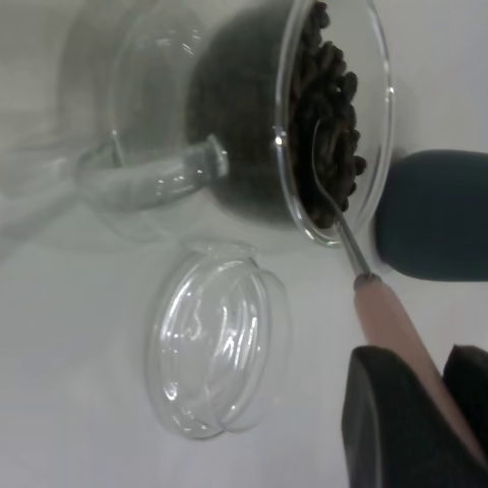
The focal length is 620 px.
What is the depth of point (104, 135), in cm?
23.5
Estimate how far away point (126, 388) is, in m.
0.258
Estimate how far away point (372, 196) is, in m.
0.235
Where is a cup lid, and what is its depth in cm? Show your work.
Location: (219, 345)
Opposite edges: (209, 437), (229, 246)
Size in pixels = √((229 - 209)² + (437 - 246)²) = 192 px
Actual size ≈ 9.5 cm
Distance = focal length · actual size / size in pixels = 620 · 9.5 / 192 = 30.7 cm
